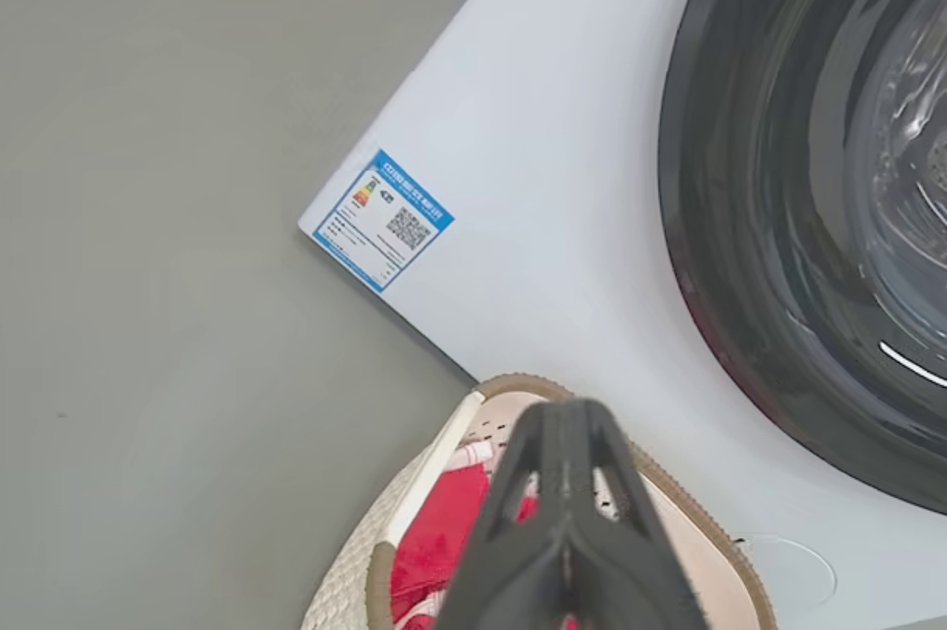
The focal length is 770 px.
How about the blue-bordered label, does it exceed 10 centimetres across?
Options: No | Yes
Answer:
No
Give the depth of the blue-bordered label relative to the camera.
Options: 34.8 centimetres | 53.1 centimetres
Answer:
53.1 centimetres
